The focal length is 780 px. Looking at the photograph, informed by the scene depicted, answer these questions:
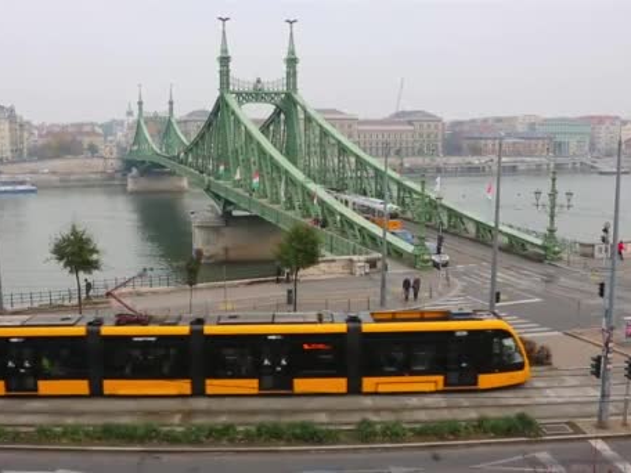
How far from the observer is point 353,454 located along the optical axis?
15071 mm

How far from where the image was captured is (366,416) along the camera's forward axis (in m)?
17.3

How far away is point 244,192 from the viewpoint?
59.7 metres

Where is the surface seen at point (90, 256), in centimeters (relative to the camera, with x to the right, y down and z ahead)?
(-936, 83, 3202)

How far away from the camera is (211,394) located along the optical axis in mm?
18517

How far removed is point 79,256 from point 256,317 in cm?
1478

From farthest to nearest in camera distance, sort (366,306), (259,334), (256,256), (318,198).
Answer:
(256,256)
(318,198)
(366,306)
(259,334)

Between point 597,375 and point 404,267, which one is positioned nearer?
point 597,375

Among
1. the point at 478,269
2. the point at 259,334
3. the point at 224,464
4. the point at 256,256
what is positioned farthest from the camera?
the point at 256,256

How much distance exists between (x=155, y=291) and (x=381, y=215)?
2452 centimetres

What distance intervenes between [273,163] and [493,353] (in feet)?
134

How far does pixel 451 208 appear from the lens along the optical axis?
52.6 metres

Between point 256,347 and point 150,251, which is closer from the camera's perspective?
point 256,347

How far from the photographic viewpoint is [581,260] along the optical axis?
41.7 m

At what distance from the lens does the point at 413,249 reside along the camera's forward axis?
133ft

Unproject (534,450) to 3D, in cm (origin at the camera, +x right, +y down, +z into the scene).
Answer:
(425, 415, 1531)

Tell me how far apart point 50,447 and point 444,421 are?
8.15 m

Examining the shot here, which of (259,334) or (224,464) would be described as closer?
(224,464)

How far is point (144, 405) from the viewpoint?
18.1 m

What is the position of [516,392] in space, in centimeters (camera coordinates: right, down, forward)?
(487, 377, 1908)

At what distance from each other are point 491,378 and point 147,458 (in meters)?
8.56

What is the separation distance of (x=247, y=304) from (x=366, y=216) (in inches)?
1012

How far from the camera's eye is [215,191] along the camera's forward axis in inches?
2513
